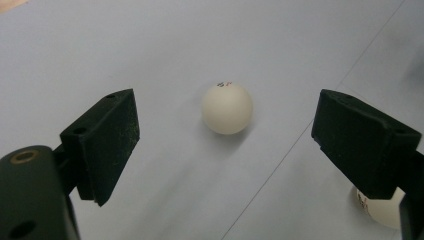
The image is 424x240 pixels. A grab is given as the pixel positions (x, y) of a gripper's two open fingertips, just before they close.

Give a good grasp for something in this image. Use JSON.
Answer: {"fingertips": [[188, 108], [260, 129]]}

